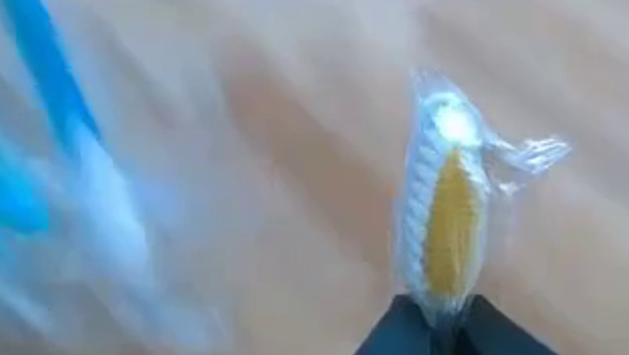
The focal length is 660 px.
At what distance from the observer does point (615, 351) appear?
0.225 metres

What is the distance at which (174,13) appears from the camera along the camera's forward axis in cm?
30.8

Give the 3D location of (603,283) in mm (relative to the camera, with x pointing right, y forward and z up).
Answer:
(111, 238, -40)

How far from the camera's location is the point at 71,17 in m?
0.309

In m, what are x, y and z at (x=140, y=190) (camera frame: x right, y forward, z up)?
(-0.068, 0.265, -0.005)

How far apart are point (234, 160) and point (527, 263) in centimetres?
12.3

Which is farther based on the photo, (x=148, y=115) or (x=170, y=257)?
(x=148, y=115)

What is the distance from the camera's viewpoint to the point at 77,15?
1.014ft

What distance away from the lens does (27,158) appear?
0.899ft

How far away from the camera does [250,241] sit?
25.3 cm

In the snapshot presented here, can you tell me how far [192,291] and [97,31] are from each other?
0.133 meters

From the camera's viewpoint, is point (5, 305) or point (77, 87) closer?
point (5, 305)

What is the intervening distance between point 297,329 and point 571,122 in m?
0.146

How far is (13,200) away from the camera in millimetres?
264

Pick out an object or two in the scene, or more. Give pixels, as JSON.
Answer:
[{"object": "wrapped toothbrush", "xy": [446, 216]}]

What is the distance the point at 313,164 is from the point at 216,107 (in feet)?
0.161

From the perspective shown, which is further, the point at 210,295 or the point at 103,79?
the point at 103,79

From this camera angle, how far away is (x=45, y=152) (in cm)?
27.5
